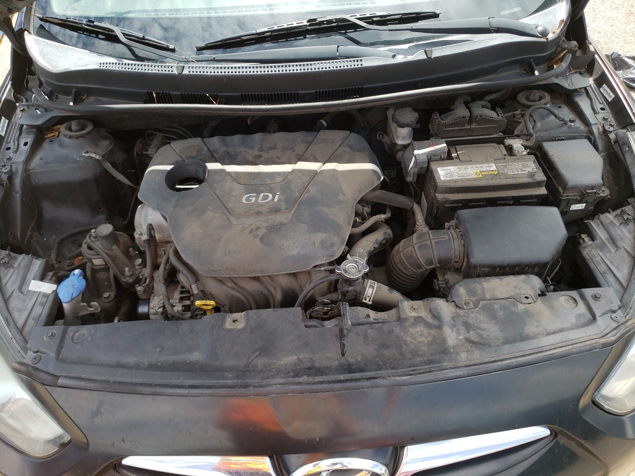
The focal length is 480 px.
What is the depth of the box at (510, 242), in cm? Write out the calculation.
Opposite edges: (455, 226), (565, 226)
Physical size: about 23.0 cm
Apparent size = 565 - 455 = 110 px
Distance = focal length * physical size / apparent size = 480 * 23.0 / 110 = 100.4 cm
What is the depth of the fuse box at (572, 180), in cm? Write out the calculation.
Opposite edges: (565, 140), (586, 216)
Physical size: about 18.7 cm
Apparent size = sqrt((586 - 565)^2 + (216 - 140)^2) = 79 px
Distance = focal length * physical size / apparent size = 480 * 18.7 / 79 = 113.6 cm
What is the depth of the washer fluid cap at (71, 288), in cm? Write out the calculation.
Opposite edges: (58, 296), (83, 272)
Physical size: about 7.1 cm
Apparent size = sqrt((83 - 58)^2 + (296 - 272)^2) = 35 px
Distance = focal length * physical size / apparent size = 480 * 7.1 / 35 = 97.4 cm
